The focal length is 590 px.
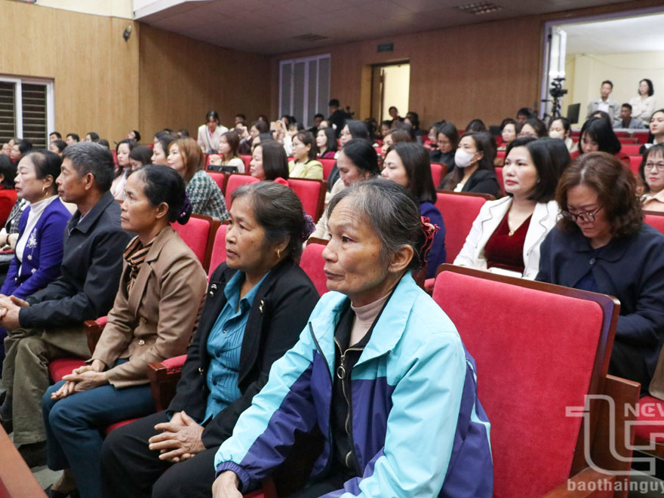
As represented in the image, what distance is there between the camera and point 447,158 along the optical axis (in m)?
5.29

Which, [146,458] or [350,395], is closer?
[350,395]

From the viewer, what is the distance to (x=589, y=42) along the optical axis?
485 inches

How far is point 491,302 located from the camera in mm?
1364

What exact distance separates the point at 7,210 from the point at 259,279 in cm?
317

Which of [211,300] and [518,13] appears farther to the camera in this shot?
[518,13]

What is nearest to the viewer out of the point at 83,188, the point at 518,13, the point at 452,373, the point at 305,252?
the point at 452,373

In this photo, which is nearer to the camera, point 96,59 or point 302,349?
point 302,349

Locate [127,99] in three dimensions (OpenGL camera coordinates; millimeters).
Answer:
(-4120, 3025, -11963)

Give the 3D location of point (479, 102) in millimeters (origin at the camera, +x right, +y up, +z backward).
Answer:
(2661, 2647, -10576)

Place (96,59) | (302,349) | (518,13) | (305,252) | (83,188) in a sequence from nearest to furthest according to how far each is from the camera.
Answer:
(302,349), (305,252), (83,188), (518,13), (96,59)

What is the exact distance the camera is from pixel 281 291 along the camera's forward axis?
5.36 ft

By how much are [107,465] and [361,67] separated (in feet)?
37.8

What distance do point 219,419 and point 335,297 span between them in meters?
0.51

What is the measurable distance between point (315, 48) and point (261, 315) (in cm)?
1257

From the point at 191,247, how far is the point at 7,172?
2.45m

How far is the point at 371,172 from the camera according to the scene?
3.08 metres

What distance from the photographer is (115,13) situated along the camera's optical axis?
11.4 metres

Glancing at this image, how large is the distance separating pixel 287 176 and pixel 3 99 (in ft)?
28.1

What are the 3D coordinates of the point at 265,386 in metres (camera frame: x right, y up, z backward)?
(-0.16, -0.33, -1.40)

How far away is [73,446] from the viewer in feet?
6.14

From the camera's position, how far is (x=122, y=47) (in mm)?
11675

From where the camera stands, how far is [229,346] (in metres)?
1.71
